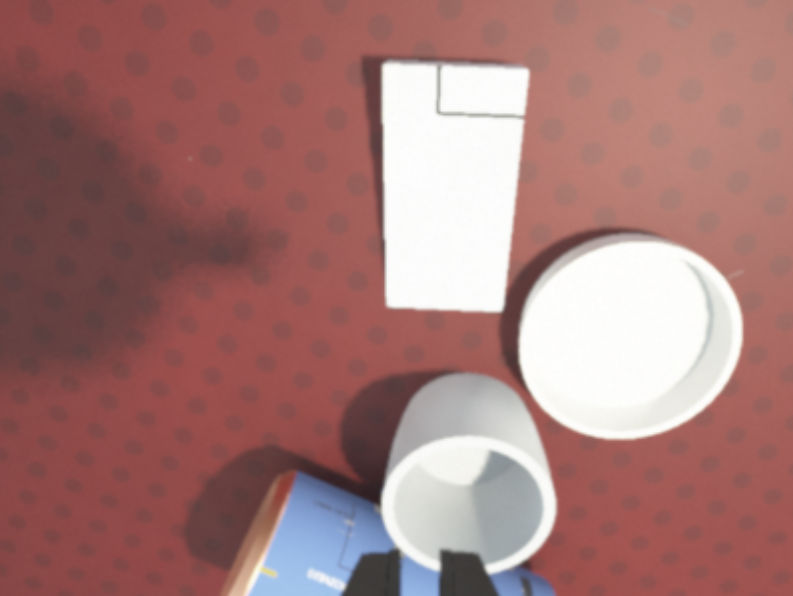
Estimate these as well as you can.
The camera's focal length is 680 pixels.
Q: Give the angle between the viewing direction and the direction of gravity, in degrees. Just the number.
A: 23
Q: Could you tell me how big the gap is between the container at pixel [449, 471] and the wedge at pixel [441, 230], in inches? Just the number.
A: 1
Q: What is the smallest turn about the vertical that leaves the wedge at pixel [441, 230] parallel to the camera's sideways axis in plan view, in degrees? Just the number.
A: 89
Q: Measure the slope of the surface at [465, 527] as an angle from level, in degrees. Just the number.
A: 87
